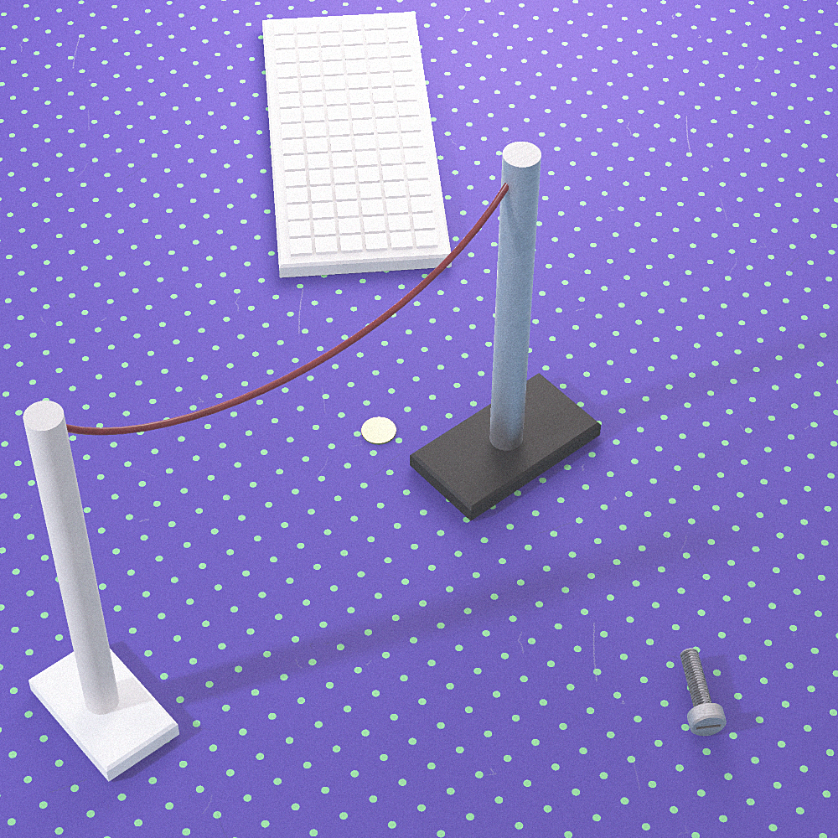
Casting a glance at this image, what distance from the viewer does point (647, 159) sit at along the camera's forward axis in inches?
63.18

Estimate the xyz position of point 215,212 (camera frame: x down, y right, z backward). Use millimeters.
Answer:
(-161, -158, -1562)

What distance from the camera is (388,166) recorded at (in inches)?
61.92

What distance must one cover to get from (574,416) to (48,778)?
439 mm

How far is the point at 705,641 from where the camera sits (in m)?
1.295

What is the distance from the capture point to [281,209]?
1544 mm

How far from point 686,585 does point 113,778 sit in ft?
1.287

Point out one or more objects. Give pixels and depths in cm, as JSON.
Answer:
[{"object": "keyboard", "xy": [352, 146], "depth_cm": 159.3}]

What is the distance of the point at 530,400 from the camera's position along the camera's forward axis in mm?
1413

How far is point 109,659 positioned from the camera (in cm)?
120.8

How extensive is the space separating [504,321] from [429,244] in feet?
0.789

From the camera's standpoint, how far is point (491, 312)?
4.893 feet

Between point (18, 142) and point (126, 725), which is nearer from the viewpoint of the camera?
point (126, 725)

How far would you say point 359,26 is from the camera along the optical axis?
169.0 centimetres

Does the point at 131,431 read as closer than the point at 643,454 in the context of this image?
Yes

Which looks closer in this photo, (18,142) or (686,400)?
(686,400)

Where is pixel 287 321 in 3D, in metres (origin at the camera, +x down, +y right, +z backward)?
(-0.072, -0.097, -1.484)

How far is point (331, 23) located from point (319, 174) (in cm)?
19.0
